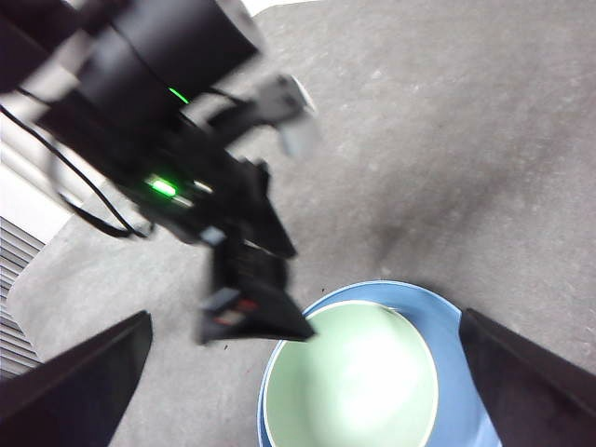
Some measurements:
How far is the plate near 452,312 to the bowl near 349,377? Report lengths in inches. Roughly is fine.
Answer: 4
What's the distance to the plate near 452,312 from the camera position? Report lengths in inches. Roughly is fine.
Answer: 14
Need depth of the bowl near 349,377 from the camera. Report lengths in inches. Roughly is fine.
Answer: 14
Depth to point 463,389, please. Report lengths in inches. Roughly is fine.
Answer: 13
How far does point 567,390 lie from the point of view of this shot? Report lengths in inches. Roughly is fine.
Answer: 3
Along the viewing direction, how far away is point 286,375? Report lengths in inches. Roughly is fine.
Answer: 14
